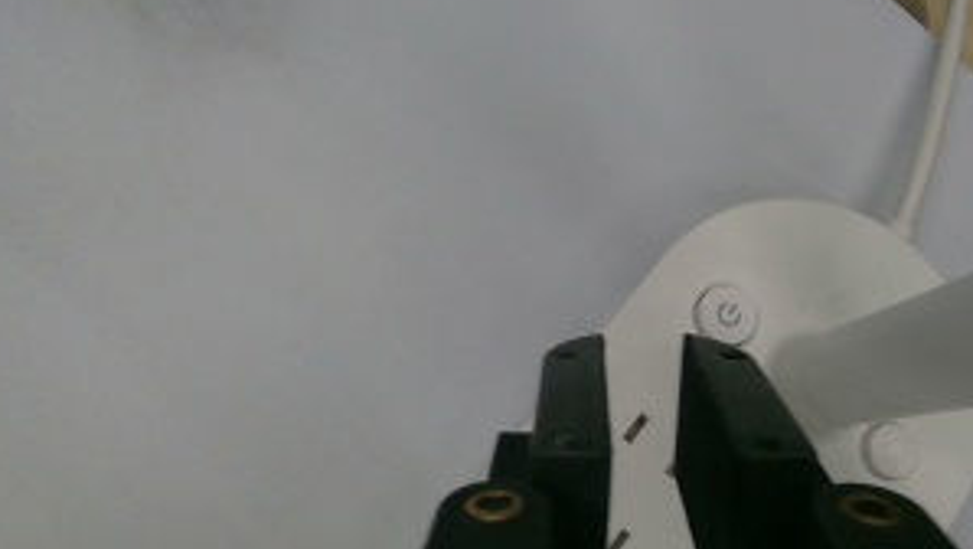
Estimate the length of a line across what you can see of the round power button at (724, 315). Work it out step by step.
Physical span ≈ 1.8 cm
Edges: (693, 315), (759, 315)
Apparent span = 759 - 693 = 66 px
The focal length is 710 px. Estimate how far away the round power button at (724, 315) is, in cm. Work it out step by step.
Depth = focal length * physical span / apparent span = 710 * 1.8 / 66 = 19.4 cm
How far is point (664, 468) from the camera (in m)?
0.171
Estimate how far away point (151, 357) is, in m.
0.183
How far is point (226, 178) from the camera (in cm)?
19.5
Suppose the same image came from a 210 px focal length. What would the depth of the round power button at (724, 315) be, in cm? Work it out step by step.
Depth = focal length * physical span / apparent span = 210 * 1.8 / 66 = 5.7 cm
